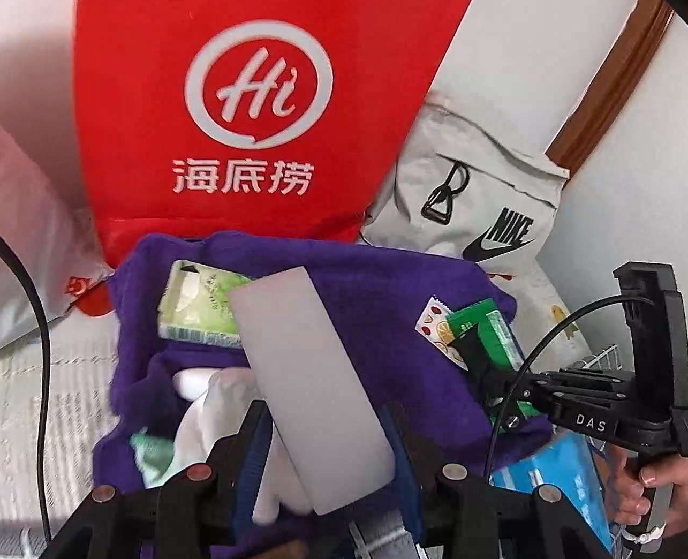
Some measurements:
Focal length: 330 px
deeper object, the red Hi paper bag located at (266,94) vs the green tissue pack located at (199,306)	green tissue pack
